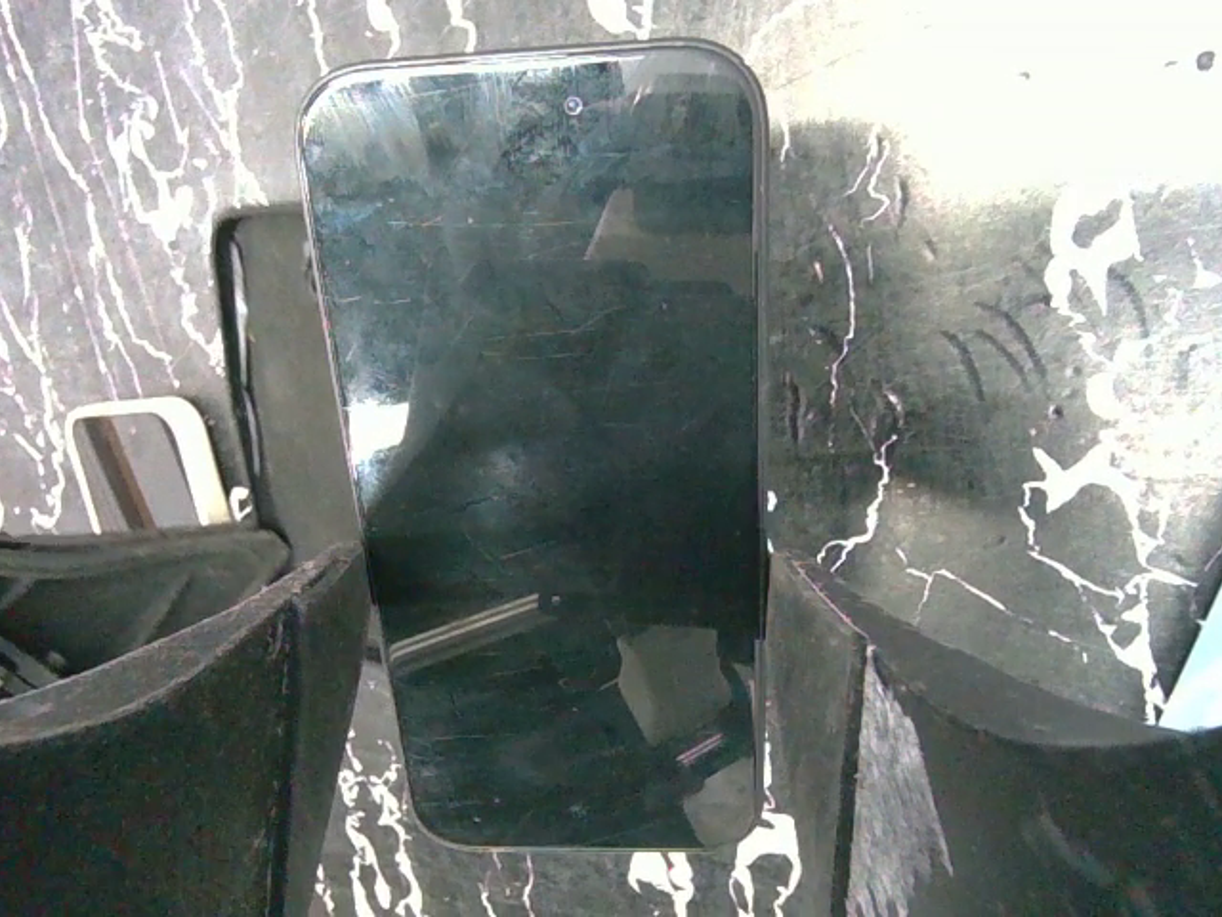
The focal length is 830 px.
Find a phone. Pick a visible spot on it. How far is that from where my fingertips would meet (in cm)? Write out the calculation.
Where the fingertips would meet: at (568, 565), depth: about 14.9 cm
Phone: at (535, 180), depth: about 12.6 cm
Ahead = object depth - fingertip depth = 12.6 - 14.9 = -2.3 cm
Right of the fingertips: about -0.4 cm
Down from the fingertips: about -6.1 cm
Straight-line distance = sqrt(ahead^2 + right^2 + down^2) = sqrt((-2.3)^2 + (-0.4)^2 + (-6.1)^2) = 6.5 cm
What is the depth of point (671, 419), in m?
0.14
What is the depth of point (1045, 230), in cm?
17.2
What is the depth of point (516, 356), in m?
0.14
